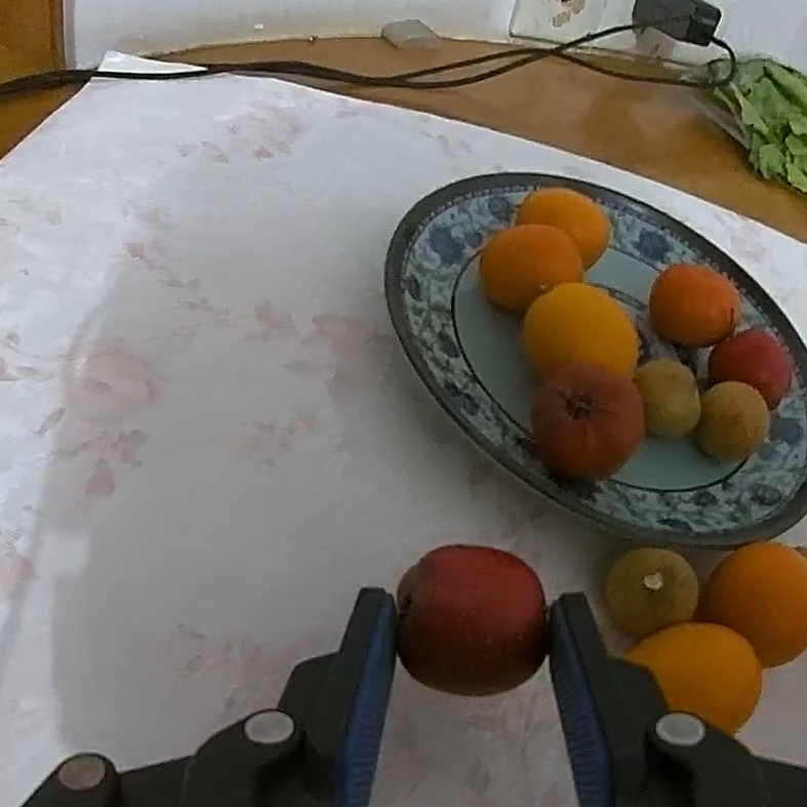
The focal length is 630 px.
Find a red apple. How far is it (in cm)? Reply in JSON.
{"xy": [472, 633], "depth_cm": 11.1}
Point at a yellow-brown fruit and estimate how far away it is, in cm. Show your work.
Position in the image: (666, 382)
Edges: (659, 360), (680, 438)
Size in the image = √((680 - 659)² + (438 - 360)²) = 81 px
Actual size ≈ 2.6 cm
Depth = focal length · actual size / size in the image = 630 · 2.6 / 81 = 20.2 cm
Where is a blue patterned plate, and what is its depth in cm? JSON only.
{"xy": [672, 493], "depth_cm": 18.8}
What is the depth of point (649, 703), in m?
0.086
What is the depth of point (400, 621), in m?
0.117
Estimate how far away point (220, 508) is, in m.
0.150
